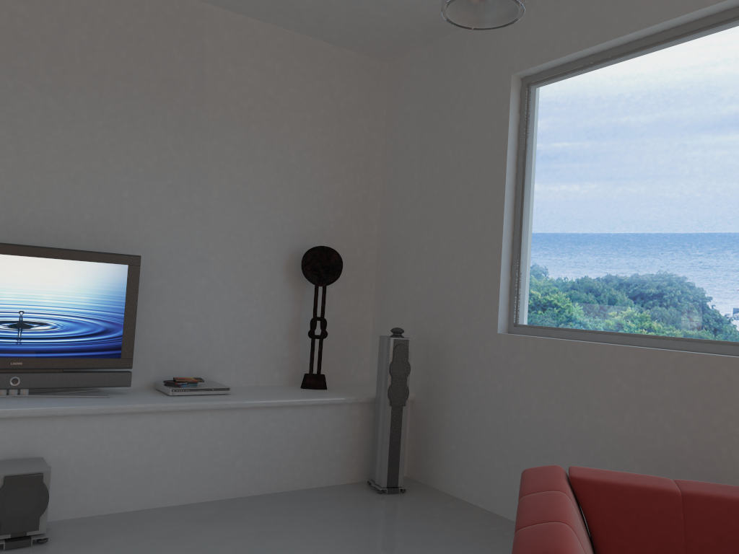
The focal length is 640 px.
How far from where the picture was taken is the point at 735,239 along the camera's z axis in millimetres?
3256

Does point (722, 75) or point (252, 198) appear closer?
point (722, 75)

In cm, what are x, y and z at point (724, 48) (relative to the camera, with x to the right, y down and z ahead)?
(187, -121, 338)

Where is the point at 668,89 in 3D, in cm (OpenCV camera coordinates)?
(169, -106, 362)

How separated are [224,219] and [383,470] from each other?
2195mm

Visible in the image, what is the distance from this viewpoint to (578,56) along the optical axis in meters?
4.08

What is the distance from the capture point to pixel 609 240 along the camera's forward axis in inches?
152

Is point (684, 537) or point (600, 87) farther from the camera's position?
point (600, 87)

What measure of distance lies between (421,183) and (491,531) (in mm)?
2662

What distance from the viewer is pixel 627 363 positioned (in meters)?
3.56

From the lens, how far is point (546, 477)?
2483 millimetres

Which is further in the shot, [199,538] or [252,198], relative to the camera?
[252,198]

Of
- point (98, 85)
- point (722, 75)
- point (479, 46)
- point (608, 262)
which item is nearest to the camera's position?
point (722, 75)

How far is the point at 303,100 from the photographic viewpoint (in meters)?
5.23

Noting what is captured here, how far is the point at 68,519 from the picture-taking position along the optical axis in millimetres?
3683

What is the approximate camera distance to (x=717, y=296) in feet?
10.9

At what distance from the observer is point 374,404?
193 inches

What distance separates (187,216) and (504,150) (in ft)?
7.64

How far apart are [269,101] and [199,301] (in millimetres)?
1666

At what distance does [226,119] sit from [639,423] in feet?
11.5

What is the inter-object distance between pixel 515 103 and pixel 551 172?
591mm

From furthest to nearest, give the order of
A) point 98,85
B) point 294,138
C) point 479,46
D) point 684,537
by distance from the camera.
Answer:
1. point 294,138
2. point 479,46
3. point 98,85
4. point 684,537

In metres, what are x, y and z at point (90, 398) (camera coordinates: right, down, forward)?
(-1.73, 0.75, 3.97)
